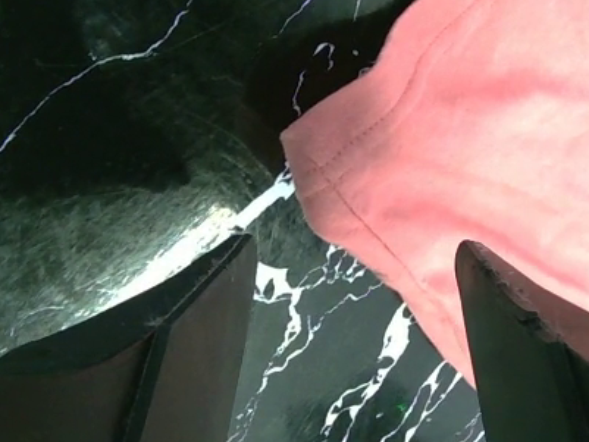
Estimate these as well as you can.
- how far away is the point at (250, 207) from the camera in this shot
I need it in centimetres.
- 17.7 cm
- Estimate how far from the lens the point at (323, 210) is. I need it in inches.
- 6.5 in
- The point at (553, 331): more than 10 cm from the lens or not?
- no
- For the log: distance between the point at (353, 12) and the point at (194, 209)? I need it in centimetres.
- 7.3 cm
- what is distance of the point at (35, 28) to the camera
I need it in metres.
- 0.128 m
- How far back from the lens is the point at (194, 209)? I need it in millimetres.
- 168 mm
